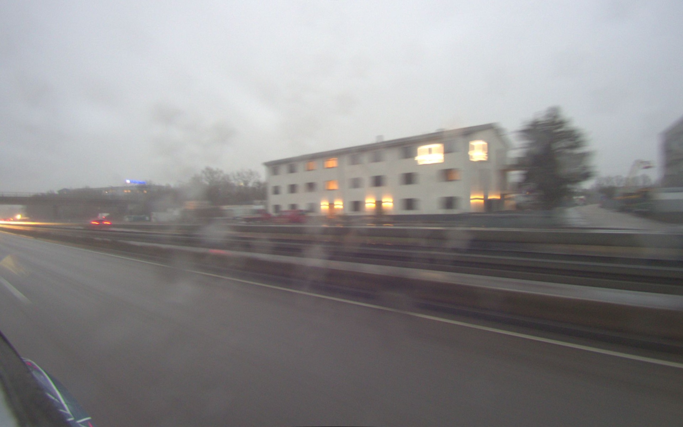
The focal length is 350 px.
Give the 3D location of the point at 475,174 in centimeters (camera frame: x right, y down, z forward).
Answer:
(1433, -375, 3656)

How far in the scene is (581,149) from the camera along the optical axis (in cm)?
4059

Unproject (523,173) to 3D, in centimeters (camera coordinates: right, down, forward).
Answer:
(1696, -342, 3221)

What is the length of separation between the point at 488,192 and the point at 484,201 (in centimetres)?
823

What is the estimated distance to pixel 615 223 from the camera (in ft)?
15.8

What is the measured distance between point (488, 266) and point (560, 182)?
3251 centimetres

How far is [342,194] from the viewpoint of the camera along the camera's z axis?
4667cm

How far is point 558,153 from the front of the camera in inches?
1246

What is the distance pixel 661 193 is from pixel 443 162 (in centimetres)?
2237

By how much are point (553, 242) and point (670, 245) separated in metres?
1.26

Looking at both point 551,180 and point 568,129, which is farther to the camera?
point 568,129

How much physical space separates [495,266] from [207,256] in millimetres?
10727

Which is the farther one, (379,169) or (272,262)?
(379,169)

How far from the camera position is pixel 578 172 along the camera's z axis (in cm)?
4037

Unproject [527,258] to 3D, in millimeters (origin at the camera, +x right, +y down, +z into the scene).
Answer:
(2975, 706, 5522)

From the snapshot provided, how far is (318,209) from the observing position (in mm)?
49489

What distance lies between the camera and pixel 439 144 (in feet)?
125

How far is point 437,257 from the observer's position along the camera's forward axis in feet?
20.3

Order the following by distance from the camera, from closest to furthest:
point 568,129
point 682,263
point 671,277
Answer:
point 671,277, point 682,263, point 568,129

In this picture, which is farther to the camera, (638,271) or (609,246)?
(609,246)

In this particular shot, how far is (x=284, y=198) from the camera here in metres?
53.9

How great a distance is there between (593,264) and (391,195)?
37.3 metres

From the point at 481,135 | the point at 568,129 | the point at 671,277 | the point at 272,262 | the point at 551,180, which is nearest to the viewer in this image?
the point at 671,277
